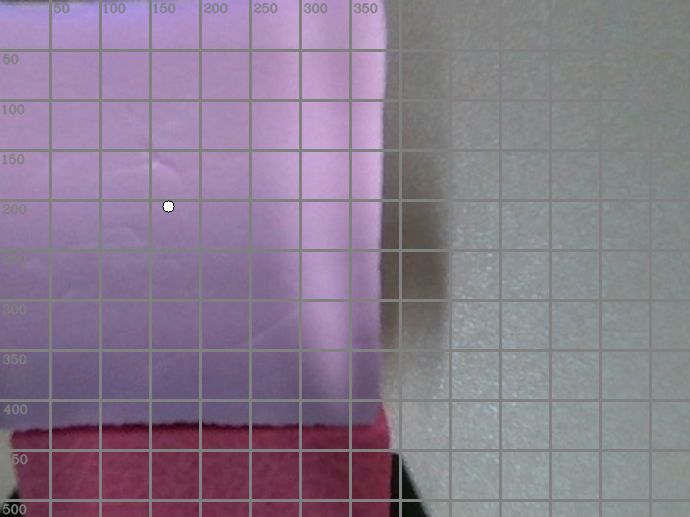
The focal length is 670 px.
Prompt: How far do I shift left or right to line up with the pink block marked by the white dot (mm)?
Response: Just about 3 mm to the left.

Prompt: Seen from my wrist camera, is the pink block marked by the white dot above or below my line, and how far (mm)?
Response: Nudge it 72 mm up.

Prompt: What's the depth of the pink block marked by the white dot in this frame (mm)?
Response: The depth is 91 mm.

